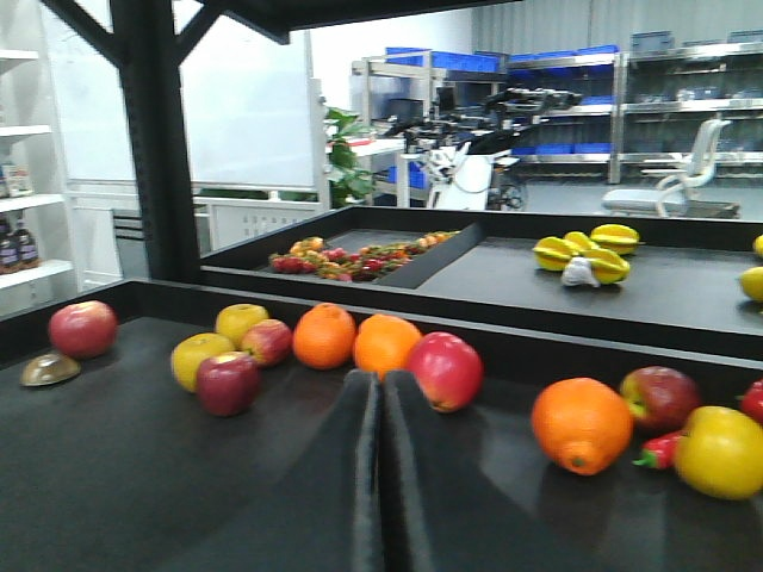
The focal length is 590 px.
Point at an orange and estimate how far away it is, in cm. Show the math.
Position in the image: (581, 417)
Edges: (548, 456), (613, 390)
Span in pixels = √((613 − 548)² + (456 − 390)²) = 93 px
True span ≈ 9.3 cm
Depth = focal length × true span / span in pixels = 590 × 9.3 / 93 = 59.0 cm
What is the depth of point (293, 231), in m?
1.543
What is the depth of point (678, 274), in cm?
120.9
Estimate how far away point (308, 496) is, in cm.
7.3
